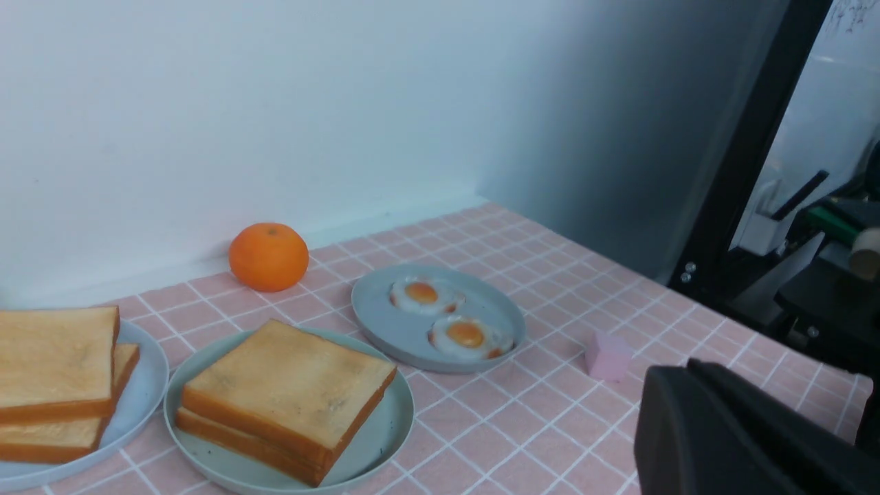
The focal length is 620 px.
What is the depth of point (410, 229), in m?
0.868
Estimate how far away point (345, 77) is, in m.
0.682
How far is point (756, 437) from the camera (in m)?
0.092
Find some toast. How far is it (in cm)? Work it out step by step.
Position in the image: (294, 387)
Opposite edges: (224, 356), (364, 421)
Span in the image = sqrt((364 - 224)^2 + (421 - 356)^2) = 154 px
Actual span: about 11.6 cm
Distance = focal length * actual span / span in the image = 620 * 11.6 / 154 = 46.7 cm
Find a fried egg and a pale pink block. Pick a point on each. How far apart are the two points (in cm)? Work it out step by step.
Fried egg: at (463, 337), depth: about 62.1 cm
Pale pink block: at (609, 353), depth: about 61.8 cm
Difference across the image: about 14.6 cm
Depth difference = 62.1 - 61.8 = 0.3 cm
Total distance = sqrt(difference across the image^2 + depth difference^2) = sqrt(14.6^2 + 0.3^2) = 14.6 cm
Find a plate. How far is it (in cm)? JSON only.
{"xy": [355, 471], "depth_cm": 45.2}
